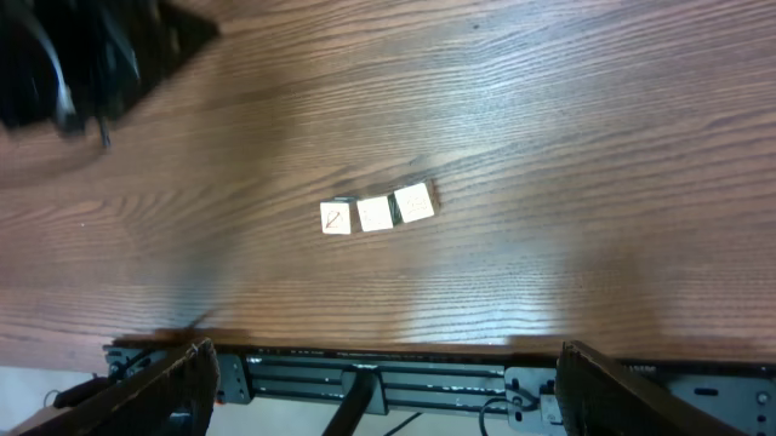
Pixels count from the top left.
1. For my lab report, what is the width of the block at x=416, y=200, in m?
0.033 m
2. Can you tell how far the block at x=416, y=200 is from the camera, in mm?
352 mm
